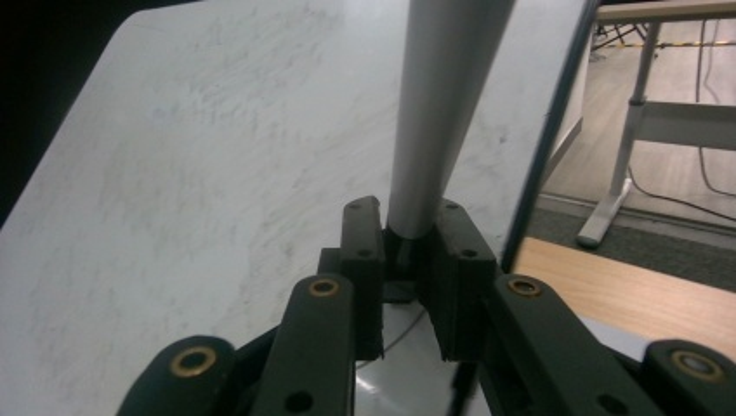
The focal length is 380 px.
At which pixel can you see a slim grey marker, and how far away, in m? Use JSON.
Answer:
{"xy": [443, 111], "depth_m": 0.056}

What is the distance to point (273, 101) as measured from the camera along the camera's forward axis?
0.19 m

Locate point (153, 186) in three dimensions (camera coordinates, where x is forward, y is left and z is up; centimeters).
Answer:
(21.7, 12.4, 1.2)

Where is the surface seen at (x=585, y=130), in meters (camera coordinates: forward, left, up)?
(2.125, -1.238, 0.435)

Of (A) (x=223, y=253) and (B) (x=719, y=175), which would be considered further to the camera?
(B) (x=719, y=175)

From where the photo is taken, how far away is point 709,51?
5.976 ft

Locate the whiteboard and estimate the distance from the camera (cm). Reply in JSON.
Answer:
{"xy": [217, 174], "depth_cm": 19.0}

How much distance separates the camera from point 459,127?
0.197 feet

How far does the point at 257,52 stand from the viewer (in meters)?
0.21

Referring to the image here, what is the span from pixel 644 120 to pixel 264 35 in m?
1.55

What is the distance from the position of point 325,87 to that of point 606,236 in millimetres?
1474

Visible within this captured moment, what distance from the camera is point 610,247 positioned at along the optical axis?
1.30 m

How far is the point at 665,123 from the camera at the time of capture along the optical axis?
1310mm

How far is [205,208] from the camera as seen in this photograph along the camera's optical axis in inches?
7.27

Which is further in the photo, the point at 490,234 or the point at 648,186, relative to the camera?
the point at 648,186

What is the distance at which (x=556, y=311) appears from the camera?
0.06m

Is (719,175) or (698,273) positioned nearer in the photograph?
(698,273)

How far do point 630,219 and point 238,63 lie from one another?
5.211 feet

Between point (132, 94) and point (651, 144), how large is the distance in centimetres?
220.4
